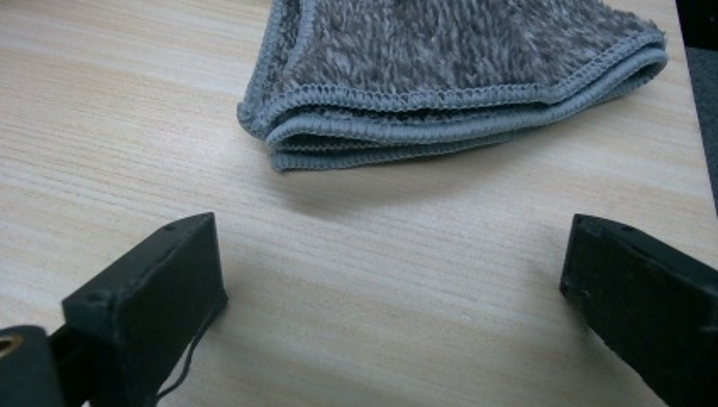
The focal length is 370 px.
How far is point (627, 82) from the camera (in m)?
0.123
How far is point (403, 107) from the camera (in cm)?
9.5
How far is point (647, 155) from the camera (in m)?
0.120
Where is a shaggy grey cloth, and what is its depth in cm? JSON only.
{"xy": [395, 80], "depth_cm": 9.7}
